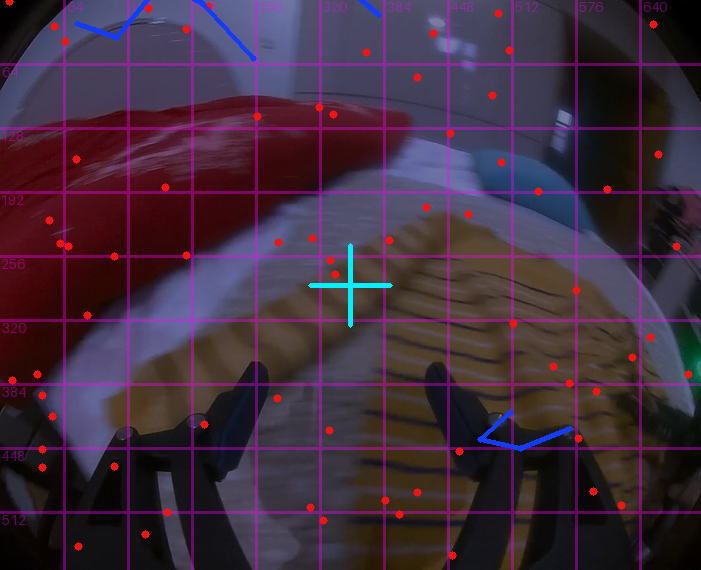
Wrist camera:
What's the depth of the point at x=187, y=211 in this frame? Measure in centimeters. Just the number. 26.4
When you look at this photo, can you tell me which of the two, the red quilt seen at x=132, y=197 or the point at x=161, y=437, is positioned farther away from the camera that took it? red quilt seen at x=132, y=197
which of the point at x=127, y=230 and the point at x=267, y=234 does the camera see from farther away point at x=267, y=234
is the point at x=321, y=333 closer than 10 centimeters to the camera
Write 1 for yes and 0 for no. 0
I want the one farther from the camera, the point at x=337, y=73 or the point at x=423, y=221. point at x=337, y=73
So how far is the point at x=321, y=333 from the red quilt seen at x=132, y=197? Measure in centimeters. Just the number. 25.3
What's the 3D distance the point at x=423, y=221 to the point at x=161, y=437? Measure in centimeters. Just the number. 36.6
